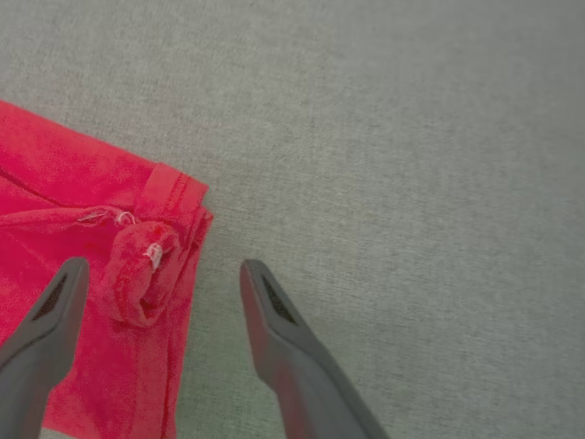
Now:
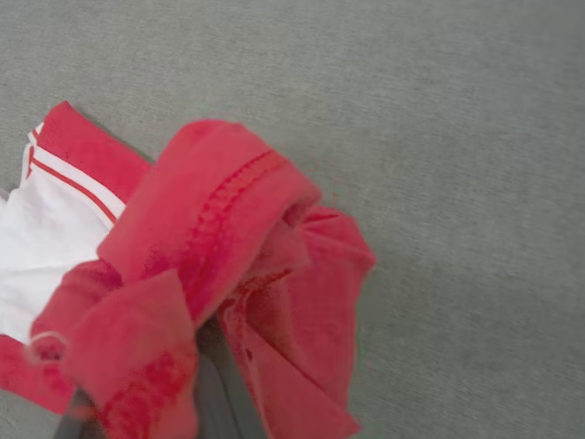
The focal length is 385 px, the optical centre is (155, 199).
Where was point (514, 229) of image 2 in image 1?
[162, 66]
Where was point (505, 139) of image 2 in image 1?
[162, 3]
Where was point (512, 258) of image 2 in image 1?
[159, 88]
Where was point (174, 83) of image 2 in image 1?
out of view
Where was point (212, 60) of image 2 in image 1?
out of view
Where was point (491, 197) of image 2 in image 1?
[147, 44]
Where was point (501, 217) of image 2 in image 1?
[153, 58]
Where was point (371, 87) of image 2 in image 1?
out of view
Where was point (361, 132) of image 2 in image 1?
out of view
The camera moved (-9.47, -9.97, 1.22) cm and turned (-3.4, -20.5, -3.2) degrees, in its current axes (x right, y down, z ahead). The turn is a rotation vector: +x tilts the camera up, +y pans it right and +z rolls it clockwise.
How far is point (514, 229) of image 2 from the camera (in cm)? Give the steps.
Match in image 1: (162, 66)
Lens distortion: too large to triangulate
Estimated depth: about 18.4 cm
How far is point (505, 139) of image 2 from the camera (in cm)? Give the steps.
Match in image 1: (162, 3)
Lens distortion: too large to triangulate
Estimated depth: about 19.9 cm
